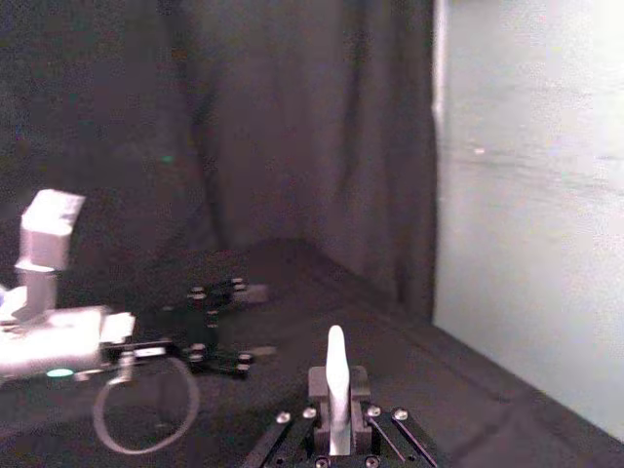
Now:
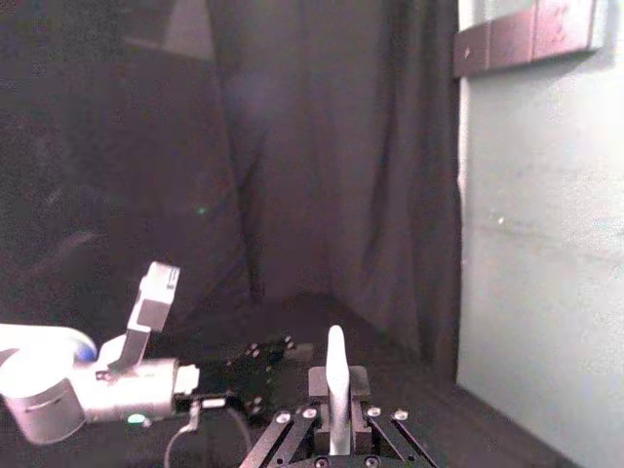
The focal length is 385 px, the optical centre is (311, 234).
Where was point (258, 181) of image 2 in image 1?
[215, 116]
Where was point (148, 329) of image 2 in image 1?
[49, 269]
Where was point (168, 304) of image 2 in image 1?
[63, 237]
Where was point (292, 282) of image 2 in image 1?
[261, 227]
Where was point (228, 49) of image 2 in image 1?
out of view
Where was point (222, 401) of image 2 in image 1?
[161, 349]
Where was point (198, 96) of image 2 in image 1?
[136, 14]
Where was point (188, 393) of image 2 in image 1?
[118, 342]
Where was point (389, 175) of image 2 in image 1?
[360, 106]
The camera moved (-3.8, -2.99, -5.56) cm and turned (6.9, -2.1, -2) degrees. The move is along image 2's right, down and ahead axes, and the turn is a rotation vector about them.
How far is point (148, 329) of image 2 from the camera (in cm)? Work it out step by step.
In image 1: (49, 269)
Lens distortion: small
Corrected for the turn = (49, 269) rotated by (-6.9, 2.1, 2) degrees = (63, 306)
Disparity in x = 63 − 148 = -85 px
Pixels from centre = 63 − 311 = -248 px
Depth = (focal length × move right − pixels from centre × move ahead) / disparity = (385 × (-3.8) − (-248) × (-5.56)) / (-85) = (-1463 − 1378.88) / (-85) = -2841.88 / (-85) = 33.4 cm
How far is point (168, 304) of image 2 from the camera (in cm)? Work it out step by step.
In image 1: (63, 237)
Lens distortion: small
Corrected for the turn = (63, 237) rotated by (-6.9, 2.1, 2) degrees = (80, 275)
Disparity in x = 80 − 168 = -88 px
Pixels from centre = 80 − 311 = -231 px
Depth = (focal length × move right − pixels from centre × move ahead) / disparity = (385 × (-3.8) − (-231) × (-5.56)) / (-88) = (-1463 − 1284.36) / (-88) = -2747.36 / (-88) = 31.2 cm
